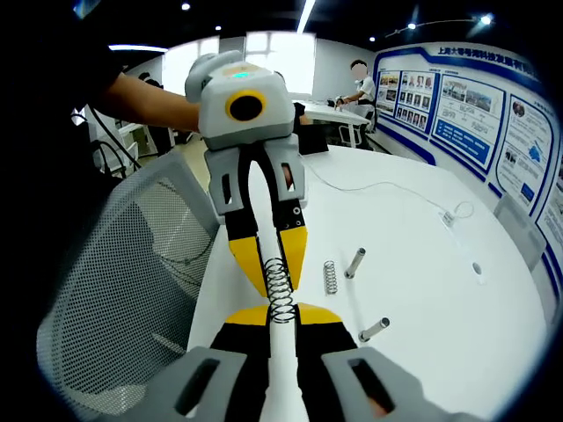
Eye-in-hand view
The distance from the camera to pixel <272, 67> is 325.3 centimetres.
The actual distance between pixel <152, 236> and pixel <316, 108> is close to 253.2 centimetres.
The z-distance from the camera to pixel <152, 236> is 23.1 centimetres.
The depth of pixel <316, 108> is 217.4 centimetres.
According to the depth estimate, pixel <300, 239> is 13.6 centimetres from the camera.
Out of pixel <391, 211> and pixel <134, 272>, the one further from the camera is pixel <391, 211>.
